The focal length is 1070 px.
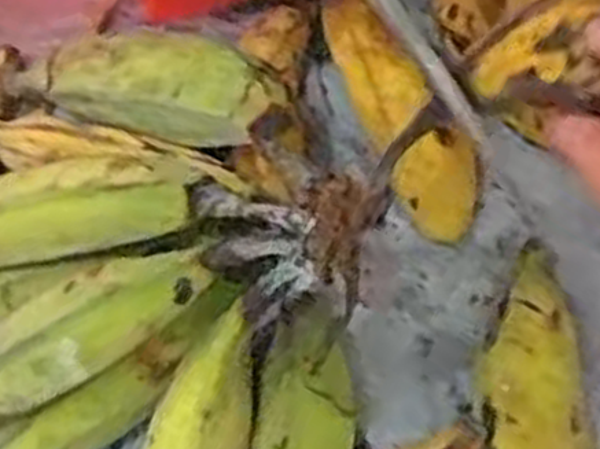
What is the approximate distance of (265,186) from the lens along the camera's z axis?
0.363 metres

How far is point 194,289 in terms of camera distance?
32.0cm

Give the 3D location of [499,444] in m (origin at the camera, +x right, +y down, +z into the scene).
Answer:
(0.063, 0.068, 0.339)

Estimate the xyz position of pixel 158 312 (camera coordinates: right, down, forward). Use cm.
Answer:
(-4.1, 2.5, 31.9)

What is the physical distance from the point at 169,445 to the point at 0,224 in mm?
86

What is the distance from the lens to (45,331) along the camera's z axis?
12.66 inches

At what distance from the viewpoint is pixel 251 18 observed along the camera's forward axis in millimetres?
405

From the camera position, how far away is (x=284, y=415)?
1.107ft

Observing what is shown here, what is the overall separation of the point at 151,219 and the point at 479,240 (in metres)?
0.119

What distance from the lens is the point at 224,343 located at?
326mm

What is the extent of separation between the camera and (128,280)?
12.62 inches

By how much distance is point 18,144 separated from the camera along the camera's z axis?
362 mm

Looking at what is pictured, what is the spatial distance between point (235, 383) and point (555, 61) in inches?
5.35

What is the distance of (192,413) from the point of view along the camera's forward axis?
0.326 m

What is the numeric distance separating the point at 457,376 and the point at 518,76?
132 millimetres

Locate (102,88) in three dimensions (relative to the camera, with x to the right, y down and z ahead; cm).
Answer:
(-6.7, -4.6, 36.4)
